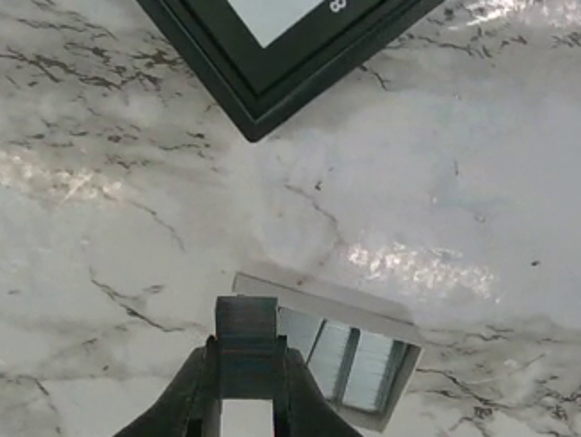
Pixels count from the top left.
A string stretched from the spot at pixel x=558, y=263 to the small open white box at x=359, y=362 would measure 6cm.
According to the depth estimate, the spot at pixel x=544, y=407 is 21cm from the camera.
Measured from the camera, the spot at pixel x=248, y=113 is 16cm away.
